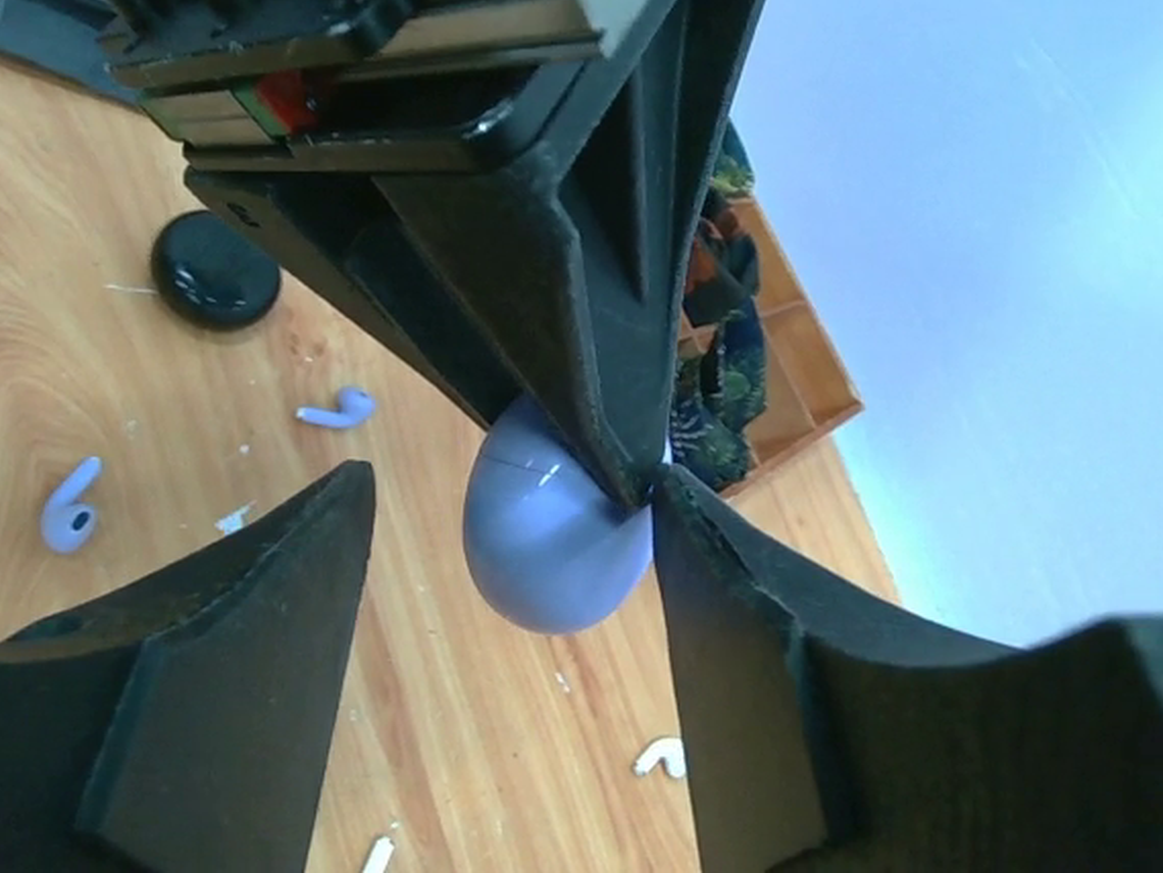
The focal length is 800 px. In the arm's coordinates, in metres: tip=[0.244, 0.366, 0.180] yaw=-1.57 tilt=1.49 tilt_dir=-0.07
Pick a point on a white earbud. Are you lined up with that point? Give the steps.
White earbud: at (68, 521)
Going straight down, the gripper lands at: (510, 482)
Offset right in the image ≈ -0.047 m
Offset up in the image ≈ 0.029 m, after correcting for the viewing angle (in raw pixels, the point is below the landing spot)
Image right, in the arm's axes = (cos(yaw), sin(yaw)) = (cos(-1.57), sin(-1.57)) = (0.001, -1.000)
Image up, in the arm's axes = (-sin(yaw), cos(yaw)) = (1.000, 0.001)
Move = offset right × image right + offset up × image up = -0.047 × (0.001, -1.000) + 0.029 × (1.000, 0.001) = (0.029, 0.047) m
Goal = tip + move = (0.244, 0.366) + (0.029, 0.047) = (0.273, 0.413) m
Length of the move = √(0.029² + 0.047²) = 0.055 m
Lined up (within 0.02 m)? 0.055 ≥ 0.02, so no
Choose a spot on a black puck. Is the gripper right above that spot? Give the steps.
Black puck: at (213, 276)
Going straight down, the gripper lands at: (510, 482)
Offset right in the image ≈ -0.030 m
Offset up in the image ≈ 0.129 m
Image right, in the arm's axes = (cos(yaw), sin(yaw)) = (cos(-1.57), sin(-1.57)) = (0.001, -1.000)
Image up, in the arm's axes = (-sin(yaw), cos(yaw)) = (1.000, 0.001)
Move = offset right × image right + offset up × image up = -0.030 × (0.001, -1.000) + 0.129 × (1.000, 0.001) = (0.129, 0.030) m
Goal = tip + move = (0.244, 0.366) + (0.129, 0.030) = (0.373, 0.396) m
Length of the move = √(0.129² + 0.030²) = 0.132 m
Lined up (within 0.02 m)? 0.132 ≥ 0.02, so no
